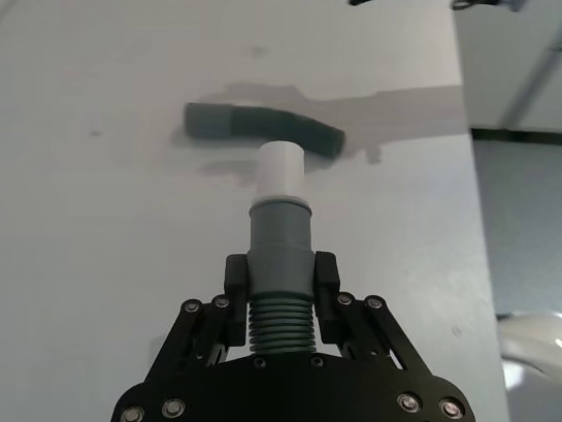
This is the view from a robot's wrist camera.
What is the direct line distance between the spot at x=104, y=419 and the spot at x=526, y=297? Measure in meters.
0.972 m.
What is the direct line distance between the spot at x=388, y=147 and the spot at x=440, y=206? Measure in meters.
0.066 m.
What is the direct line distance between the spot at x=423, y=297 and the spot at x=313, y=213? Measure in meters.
0.096 m.
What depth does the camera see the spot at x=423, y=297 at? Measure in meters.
0.277 m.
